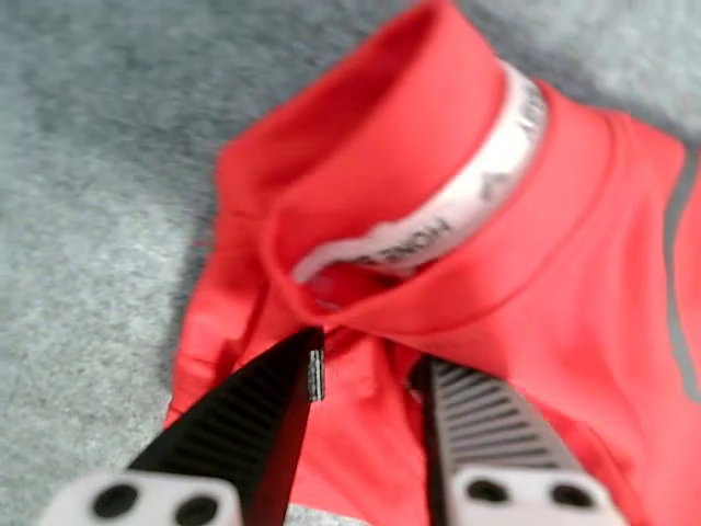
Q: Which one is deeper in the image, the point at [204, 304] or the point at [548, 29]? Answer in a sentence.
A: Checking the point at [548, 29] against the point at [204, 304], the farther from the camera turns out to be the point at [204, 304].
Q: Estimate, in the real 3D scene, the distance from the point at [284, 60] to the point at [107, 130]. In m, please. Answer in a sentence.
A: The 3D distance between the point at [284, 60] and the point at [107, 130] comes to 0.043 m.
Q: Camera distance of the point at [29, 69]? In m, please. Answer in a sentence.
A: The point at [29, 69] appears at a camera distance of 0.107 m.
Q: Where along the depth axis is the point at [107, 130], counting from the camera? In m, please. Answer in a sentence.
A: In this image, the depth of the point at [107, 130] is roughly 0.111 m.
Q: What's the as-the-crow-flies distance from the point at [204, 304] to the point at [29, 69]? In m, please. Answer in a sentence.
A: The point at [29, 69] lies at a distance from the point at [204, 304] of about 0.064 m.
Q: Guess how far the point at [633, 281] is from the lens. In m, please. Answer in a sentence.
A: Along the camera's viewing axis, the point at [633, 281] is 0.112 m out.
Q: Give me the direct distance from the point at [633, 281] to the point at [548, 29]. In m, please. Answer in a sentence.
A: The distance of the point at [633, 281] from the point at [548, 29] is about 0.057 m.
